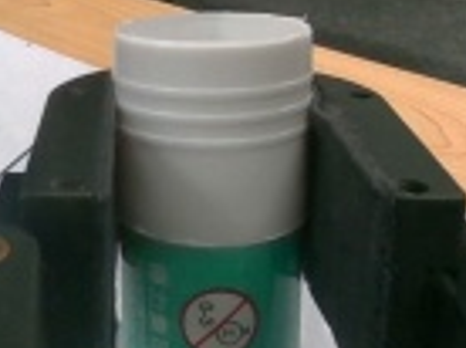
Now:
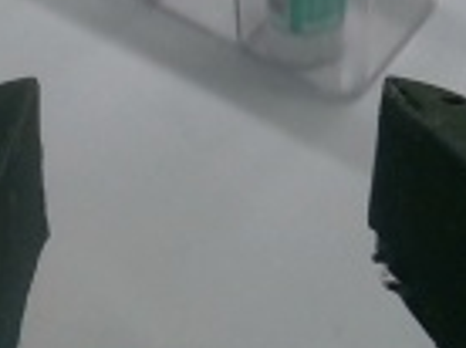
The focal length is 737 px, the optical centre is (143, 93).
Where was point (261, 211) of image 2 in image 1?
out of view
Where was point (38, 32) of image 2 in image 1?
out of view
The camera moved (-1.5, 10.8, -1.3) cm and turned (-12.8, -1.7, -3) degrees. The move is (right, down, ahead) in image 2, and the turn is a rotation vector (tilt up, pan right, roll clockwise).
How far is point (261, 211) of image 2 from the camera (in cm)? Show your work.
Match in image 1: out of view, so can't triangulate
Depth by eye ~ 21.5 cm
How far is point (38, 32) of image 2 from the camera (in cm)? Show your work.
Match in image 1: out of view, so can't triangulate
Depth by eye ~ 27.6 cm
